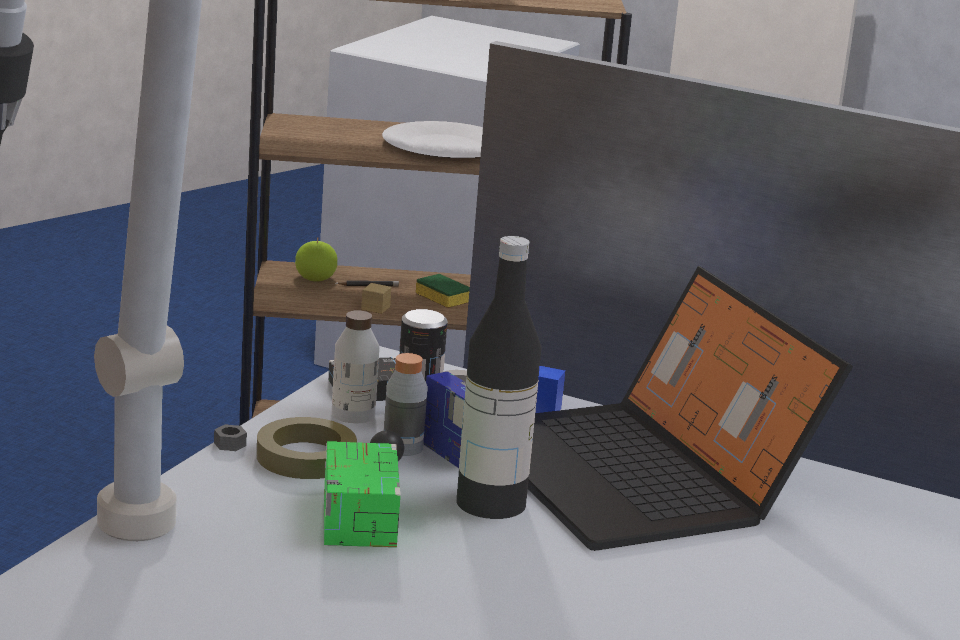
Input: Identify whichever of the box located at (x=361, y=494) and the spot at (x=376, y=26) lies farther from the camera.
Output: the spot at (x=376, y=26)
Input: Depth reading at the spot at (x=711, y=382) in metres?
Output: 2.19 m
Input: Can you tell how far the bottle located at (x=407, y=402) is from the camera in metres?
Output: 2.12 m
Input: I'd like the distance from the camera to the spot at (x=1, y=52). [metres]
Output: 1.98 m
